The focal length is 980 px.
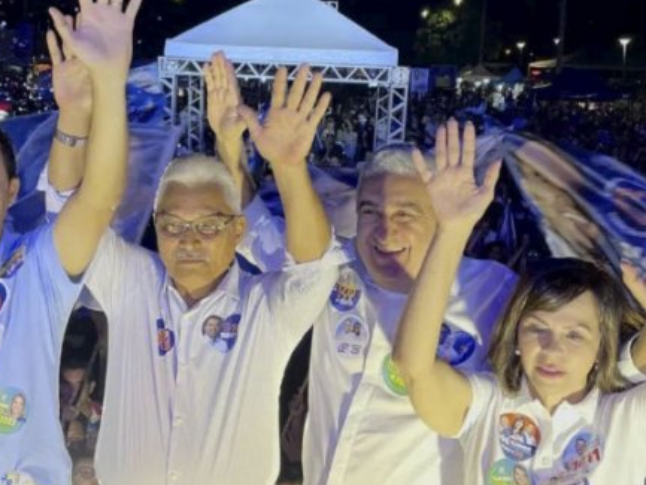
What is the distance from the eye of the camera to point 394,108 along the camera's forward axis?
10.3ft

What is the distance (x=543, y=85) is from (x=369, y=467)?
1.37 meters

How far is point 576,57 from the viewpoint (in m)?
3.28

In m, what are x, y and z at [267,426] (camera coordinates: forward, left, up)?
(2.78, 0.16, -0.52)

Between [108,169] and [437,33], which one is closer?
[108,169]

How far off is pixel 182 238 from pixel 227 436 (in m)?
0.57

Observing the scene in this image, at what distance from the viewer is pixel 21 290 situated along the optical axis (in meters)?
2.60

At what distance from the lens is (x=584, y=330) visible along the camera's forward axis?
250 cm

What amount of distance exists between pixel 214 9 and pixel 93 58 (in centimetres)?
71

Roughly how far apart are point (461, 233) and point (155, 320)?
2.93 feet

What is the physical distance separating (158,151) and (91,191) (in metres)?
0.62

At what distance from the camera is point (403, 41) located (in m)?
3.17

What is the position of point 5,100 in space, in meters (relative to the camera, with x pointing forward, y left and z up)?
(3.07, 1.02, 0.46)

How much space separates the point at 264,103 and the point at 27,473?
131cm

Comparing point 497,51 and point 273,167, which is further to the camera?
point 497,51

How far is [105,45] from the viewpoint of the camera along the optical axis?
8.29 ft

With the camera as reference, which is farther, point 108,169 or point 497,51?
point 497,51

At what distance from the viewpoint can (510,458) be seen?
8.41 ft

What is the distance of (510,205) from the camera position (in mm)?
3336

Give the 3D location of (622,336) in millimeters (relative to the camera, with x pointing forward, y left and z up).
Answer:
(2844, -841, -265)

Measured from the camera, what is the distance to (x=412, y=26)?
125 inches
